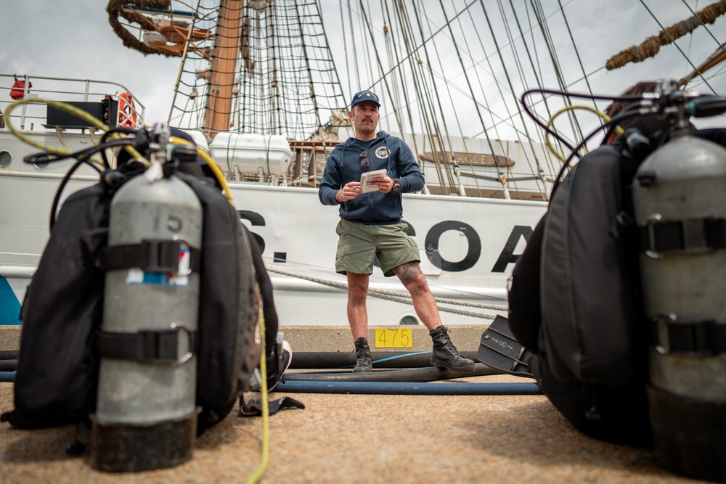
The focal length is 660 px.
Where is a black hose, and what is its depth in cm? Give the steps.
Location: (412, 387)
Endpoints: (275, 390), (541, 392)
Span in the image = √((541 − 275)² + (392 − 390)²) = 266 px
Real span ≈ 111.7 cm
Depth = focal length × real span ÷ span in the image = 660 × 111.7 ÷ 266 = 277.2 cm
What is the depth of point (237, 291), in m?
1.82
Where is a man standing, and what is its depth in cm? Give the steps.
Location: (379, 227)
Endpoints: (353, 96), (433, 364)
Span in the image = √((433 − 353)² + (364 − 96)²) = 280 px
Real span ≈ 153.1 cm
Depth = focal length × real span ÷ span in the image = 660 × 153.1 ÷ 280 = 360.9 cm
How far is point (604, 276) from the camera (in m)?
1.71
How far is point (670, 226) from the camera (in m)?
1.64
